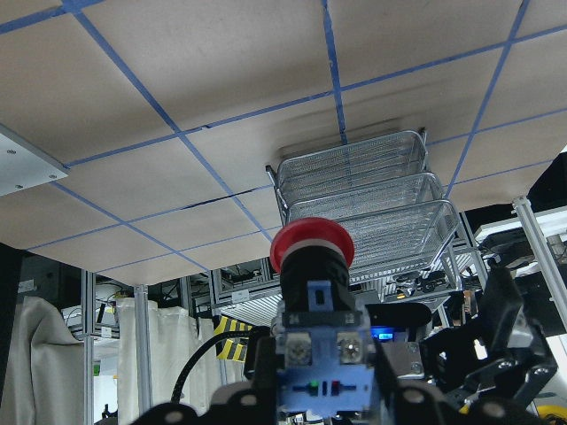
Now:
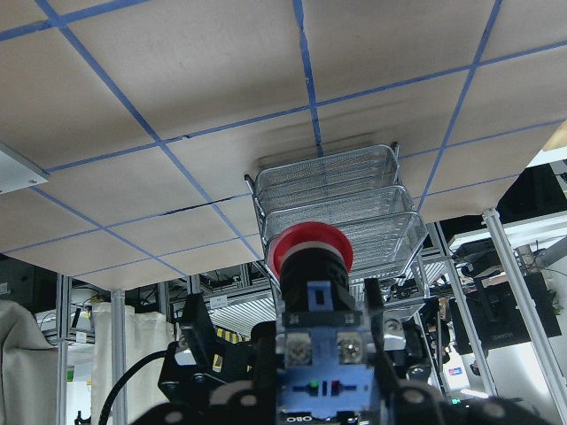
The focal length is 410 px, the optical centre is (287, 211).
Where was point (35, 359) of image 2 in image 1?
[63, 354]
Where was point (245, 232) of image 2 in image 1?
[267, 225]
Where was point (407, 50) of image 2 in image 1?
[437, 27]
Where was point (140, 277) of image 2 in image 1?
[162, 272]
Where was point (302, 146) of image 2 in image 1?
[326, 134]
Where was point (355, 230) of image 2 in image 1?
[381, 221]
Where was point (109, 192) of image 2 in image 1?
[129, 186]
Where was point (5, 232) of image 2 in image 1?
[28, 228]
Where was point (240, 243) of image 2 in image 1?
[262, 237]
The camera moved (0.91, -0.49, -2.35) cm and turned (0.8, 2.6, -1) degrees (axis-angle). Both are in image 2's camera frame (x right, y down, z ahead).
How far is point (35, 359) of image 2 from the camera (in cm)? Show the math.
Match in image 1: (63, 354)
Lens distortion: small
Corrected for the turn = (63, 354) rotated by (-0.8, -2.6, 1) degrees = (34, 360)
Parallax in x = 34 - 35 = -1 px, too small to triangulate
Estimated depth ≈ 190.5 cm
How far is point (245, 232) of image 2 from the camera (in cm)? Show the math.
Match in image 1: (267, 225)
Lens distortion: small
Corrected for the turn = (267, 225) rotated by (-0.8, -2.6, 1) degrees = (248, 230)
Parallax in x = 248 - 245 = 3 px, too small to triangulate
Estimated depth ≈ 105.3 cm
